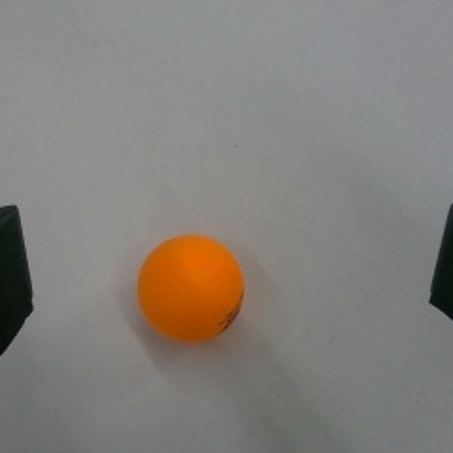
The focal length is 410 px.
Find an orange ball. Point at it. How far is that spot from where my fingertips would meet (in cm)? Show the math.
Where the fingertips would meet: pixel (233, 257), depth ≈ 11.2 cm
Orange ball: pixel (191, 278), depth ≈ 14.2 cm
Ahead = object depth - fingertip depth = 14.2 - 11.2 = 3.0 cm
Right of the fingertips ≈ -1.2 cm
Down from the fingertips ≈ 0.9 cm
Total distance = √(ahead² + right² + down²) = √(3.0² + (-1.2)² + 0.9²) = 3.4 cm
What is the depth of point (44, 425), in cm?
15.2
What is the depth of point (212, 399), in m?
0.158
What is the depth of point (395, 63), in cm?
22.9
